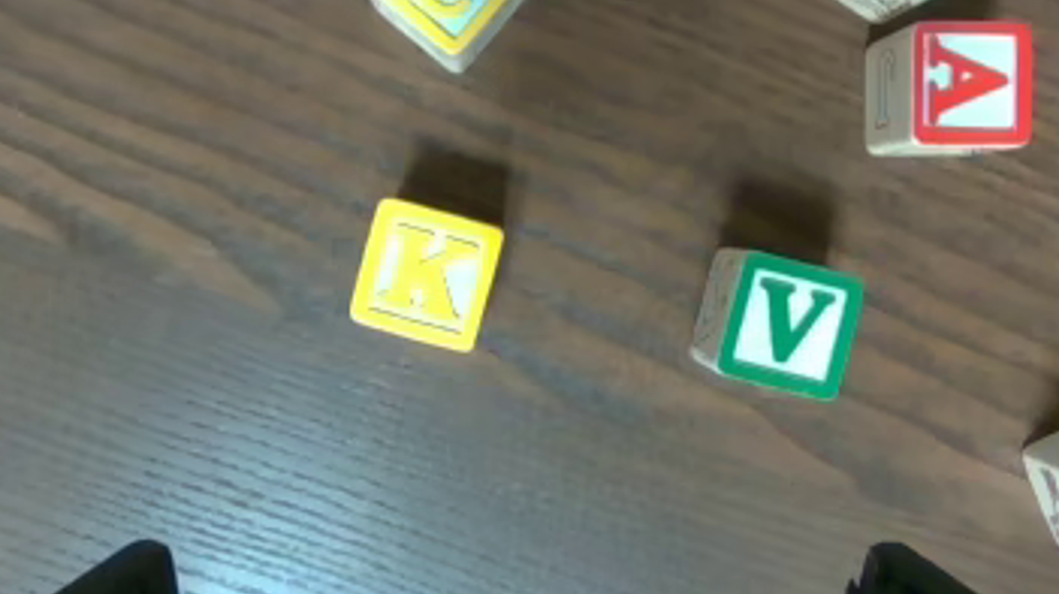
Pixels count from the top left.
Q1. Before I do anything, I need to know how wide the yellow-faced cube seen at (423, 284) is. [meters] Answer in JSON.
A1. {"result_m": 0.030}

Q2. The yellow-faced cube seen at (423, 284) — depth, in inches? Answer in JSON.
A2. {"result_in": 9.0}

